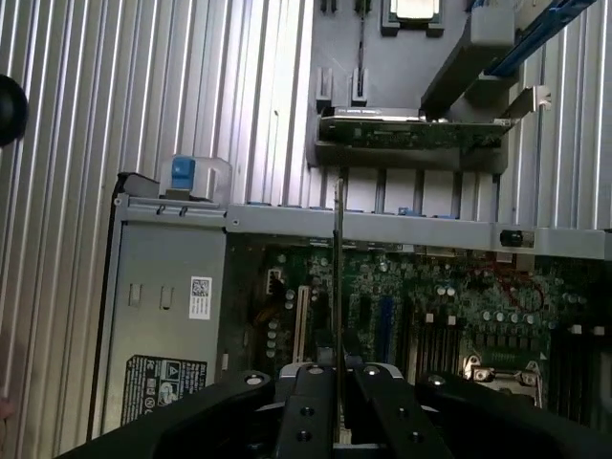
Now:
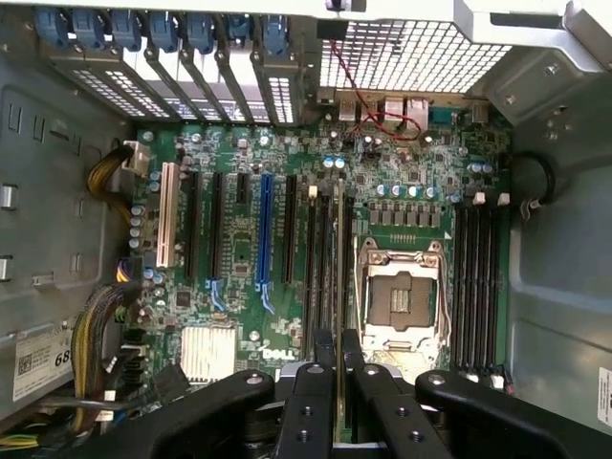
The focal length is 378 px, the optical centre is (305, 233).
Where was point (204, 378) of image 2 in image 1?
out of view
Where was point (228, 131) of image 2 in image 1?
[351, 257]
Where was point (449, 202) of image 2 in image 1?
[546, 327]
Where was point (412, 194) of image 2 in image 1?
[514, 321]
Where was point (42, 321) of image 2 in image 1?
hidden
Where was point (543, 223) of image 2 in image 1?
out of view
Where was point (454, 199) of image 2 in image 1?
[552, 326]
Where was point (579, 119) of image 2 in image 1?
out of view
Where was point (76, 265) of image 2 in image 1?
hidden
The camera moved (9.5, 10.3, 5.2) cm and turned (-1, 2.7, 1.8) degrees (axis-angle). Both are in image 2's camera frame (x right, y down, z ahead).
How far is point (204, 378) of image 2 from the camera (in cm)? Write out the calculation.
Same point in image 1: out of view, so can't triangulate
Depth: about 30.8 cm
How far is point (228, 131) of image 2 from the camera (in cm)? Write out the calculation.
Same point in image 1: (351, 257)
Lens distortion: small
Corrected for the turn = (351, 257) rotated by (1, -2.7, -1.8) degrees = (334, 249)
Parallax in y = 249 - 131 = 118 px
Pixels from centre = 249 - 233 = 16 px
Depth = (focal length * move down - pixels from centre * move ahead) / parallax = (378 * 10.3 - 16 * 5.2) / 118 = (3893.4 - 83.2) / 118 = 3810.2 / 118 = 32.3 cm
